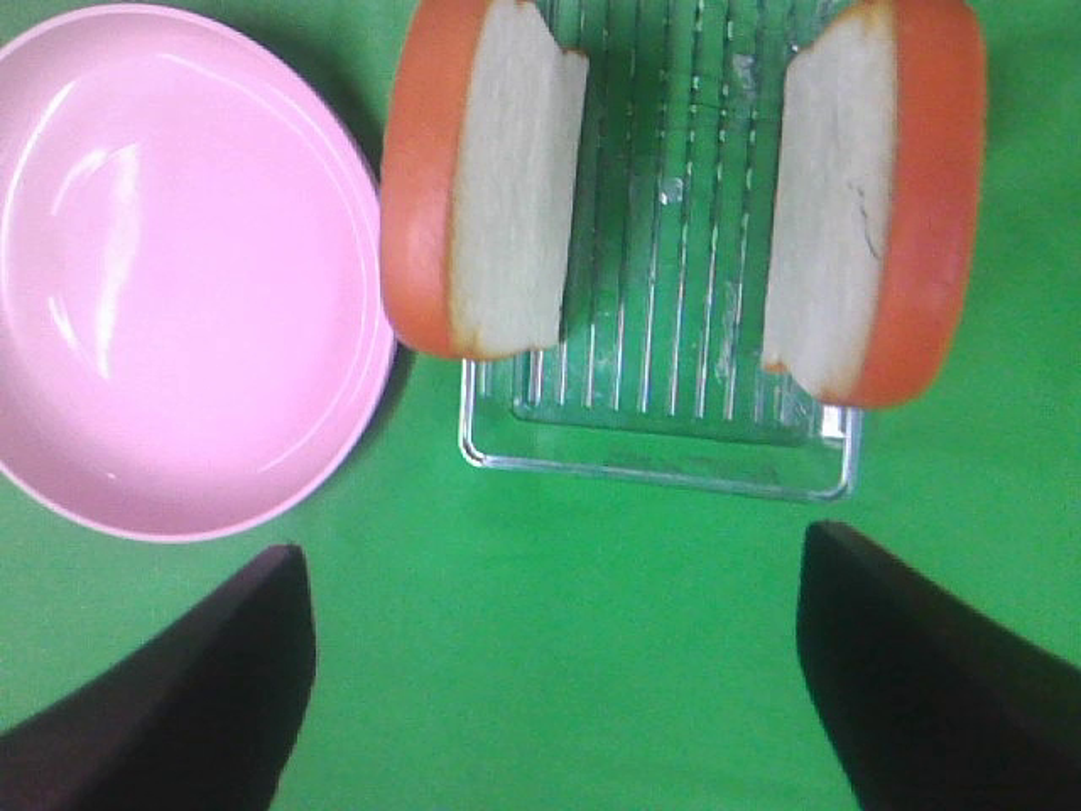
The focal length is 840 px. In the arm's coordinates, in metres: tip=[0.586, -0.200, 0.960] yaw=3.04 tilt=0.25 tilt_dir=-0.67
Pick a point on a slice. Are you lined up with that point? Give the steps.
Slice: pixel (485, 105)
Going straight down, the gripper lands at: (648, 329)
Offset right in the picture ≈ -0.036 m
Offset up in the picture ≈ 0.075 m
Picture right, in the arm's axes = (cos(yaw), sin(yaw)) = (cos(3.04), sin(3.04)) = (-0.995, 0.101)
Picture up, in the arm's axes = (-sin(yaw), cos(yaw)) = (-0.101, -0.995)
Move = offset right · picture right + offset up · picture up = -0.036 · (-0.995, 0.101) + 0.075 · (-0.101, -0.995) = (0.028, -0.078) m
Target = tip + move = (0.586, -0.200) + (0.028, -0.078) = (0.614, -0.278) m
Length of the move = √(0.028² + (-0.078)²) = 0.083 m
Lined up (within 0.02 m)? 0.083 ≥ 0.02, so no
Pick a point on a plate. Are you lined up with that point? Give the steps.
Plate: pixel (196, 338)
Going straight down, the gripper lands at: (648, 329)
Offset right in the picture ≈ -0.193 m
Offset up in the picture ≈ -0.012 m
Picture right, in the arm's axes = (cos(yaw), sin(yaw)) = (cos(3.04), sin(3.04)) = (-0.995, 0.101)
Picture up, in the arm's axes = (-sin(yaw), cos(yaw)) = (-0.101, -0.995)
Move = offset right · picture right + offset up · picture up = -0.193 · (-0.995, 0.101) + (-0.012) · (-0.101, -0.995) = (0.193, -0.008) m
Target = tip + move = (0.586, -0.200) + (0.193, -0.008) = (0.779, -0.208) m
Length of the move = √(0.193² + (-0.008)²) = 0.193 m
Lined up (within 0.02 m)? 0.193 ≥ 0.02, so no
